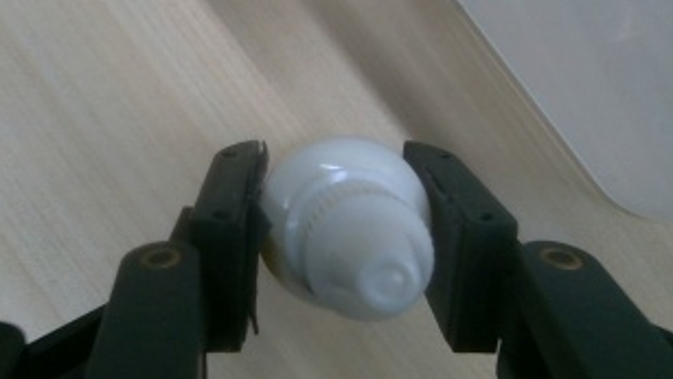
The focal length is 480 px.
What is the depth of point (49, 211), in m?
0.131
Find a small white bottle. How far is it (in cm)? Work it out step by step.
Pixel: (343, 196)
Edge pixels: (270, 235), (428, 223)
Size in pixels = sqrt((428 - 270)^2 + (235 - 223)^2) = 158 px
Real size ≈ 2.7 cm
Distance from the camera = focal length * real size / size in pixels = 480 * 2.7 / 158 = 8.2 cm
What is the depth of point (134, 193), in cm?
13.1
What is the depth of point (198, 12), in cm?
13.1
